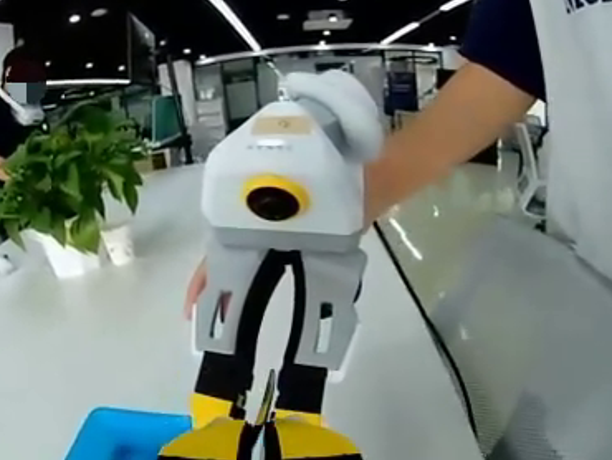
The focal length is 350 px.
Question: Check which of the spot at (295, 108) and the spot at (525, 174) is farther from the camera.
Answer: It's the spot at (525, 174).

Question: How far from the camera would you say the spot at (149, 338) is in millimetres?
Answer: Estimated at 414 mm.

Question: how far between the spot at (184, 182) and the spot at (149, 338)
Use millimetres.
Answer: Just about 1022 mm.

Question: Depth difference? the spot at (402, 85) vs. the spot at (153, 214). Use millimetres.
Answer: Roughly 4407 mm farther from the camera.

Question: i need the depth for the spot at (520, 268)
Use millimetres.
Answer: Close to 319 mm.

Question: How far off is the spot at (184, 182) from whoever took this picture in millimetres?
Answer: Roughly 1337 mm.

